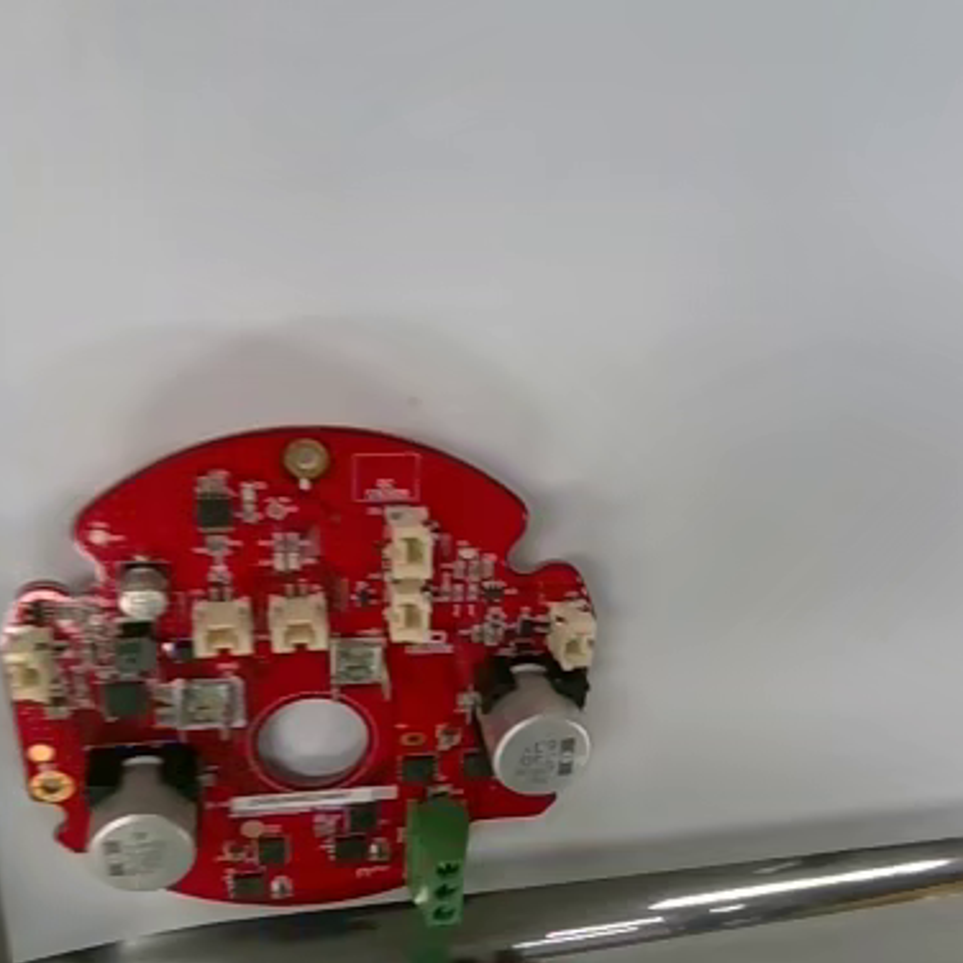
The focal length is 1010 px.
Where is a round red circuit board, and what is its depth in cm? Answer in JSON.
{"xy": [295, 667], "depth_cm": 15.8}
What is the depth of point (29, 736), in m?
0.156
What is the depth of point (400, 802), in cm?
17.6
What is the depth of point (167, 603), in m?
0.148
